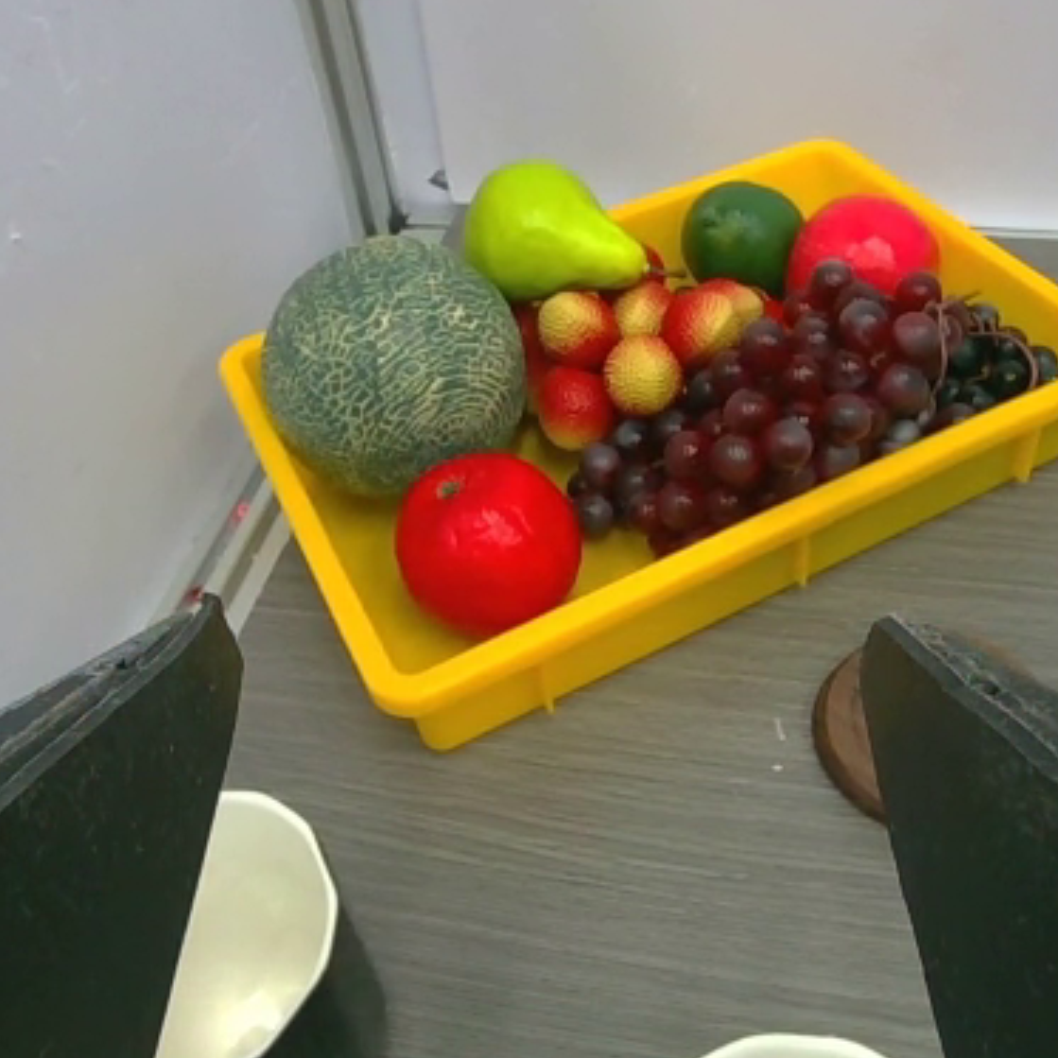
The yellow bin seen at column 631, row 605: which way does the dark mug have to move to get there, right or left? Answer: Right.
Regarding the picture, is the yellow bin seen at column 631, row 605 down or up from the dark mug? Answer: Up.
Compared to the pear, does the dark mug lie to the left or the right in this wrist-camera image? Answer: Left.
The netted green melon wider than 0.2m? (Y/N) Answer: N.
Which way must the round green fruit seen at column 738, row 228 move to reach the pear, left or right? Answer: Left.
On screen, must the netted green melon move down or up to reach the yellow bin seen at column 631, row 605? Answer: Down.
